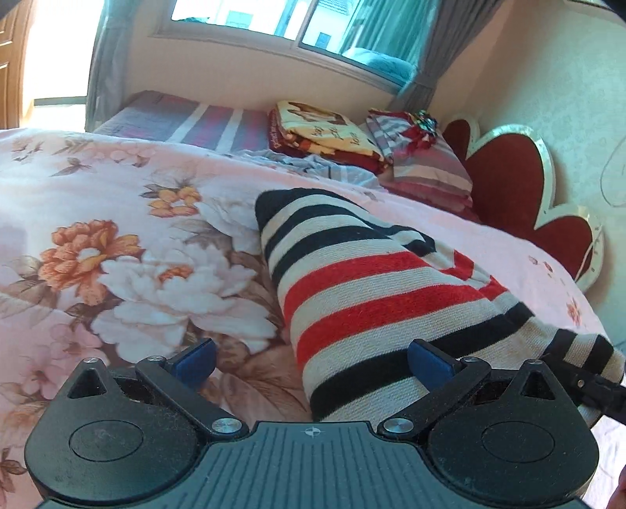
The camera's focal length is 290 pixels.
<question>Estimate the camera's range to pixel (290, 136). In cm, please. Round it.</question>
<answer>Close to 111 cm.</answer>
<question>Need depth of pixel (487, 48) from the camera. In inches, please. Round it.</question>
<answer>52 in or so.</answer>
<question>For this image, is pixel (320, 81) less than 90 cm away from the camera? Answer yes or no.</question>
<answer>No.</answer>
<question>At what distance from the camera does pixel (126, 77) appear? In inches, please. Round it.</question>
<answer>About 47 in from the camera.</answer>
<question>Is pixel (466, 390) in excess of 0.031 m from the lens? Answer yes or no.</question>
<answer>Yes.</answer>
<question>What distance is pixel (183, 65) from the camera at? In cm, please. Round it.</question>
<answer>That's 126 cm.</answer>
